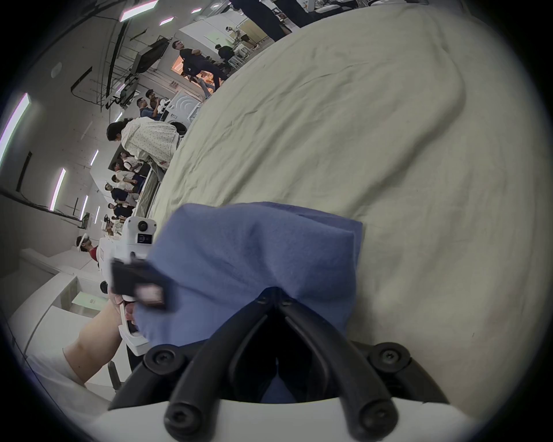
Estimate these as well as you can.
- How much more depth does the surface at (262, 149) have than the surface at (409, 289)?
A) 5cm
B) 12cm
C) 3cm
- B
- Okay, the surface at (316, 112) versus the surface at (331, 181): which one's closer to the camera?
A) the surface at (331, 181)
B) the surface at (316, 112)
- A
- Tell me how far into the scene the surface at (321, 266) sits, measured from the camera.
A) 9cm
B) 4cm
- A
